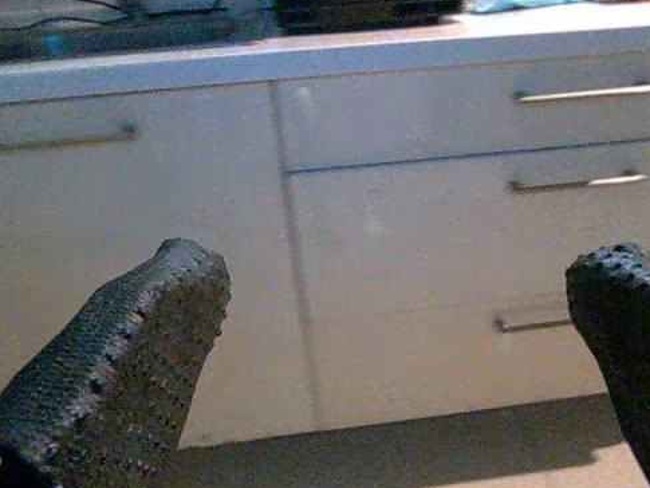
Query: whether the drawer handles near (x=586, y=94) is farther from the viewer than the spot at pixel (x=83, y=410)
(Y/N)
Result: Y
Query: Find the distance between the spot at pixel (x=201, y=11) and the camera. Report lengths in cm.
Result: 112.1 centimeters
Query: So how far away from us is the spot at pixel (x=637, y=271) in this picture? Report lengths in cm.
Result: 8.2 centimeters
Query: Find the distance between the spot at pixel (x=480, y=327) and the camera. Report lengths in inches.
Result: 34.1 inches
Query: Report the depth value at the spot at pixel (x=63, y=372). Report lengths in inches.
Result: 2.6 inches
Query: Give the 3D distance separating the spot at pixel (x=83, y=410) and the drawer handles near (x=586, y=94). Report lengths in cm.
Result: 75.5 centimeters
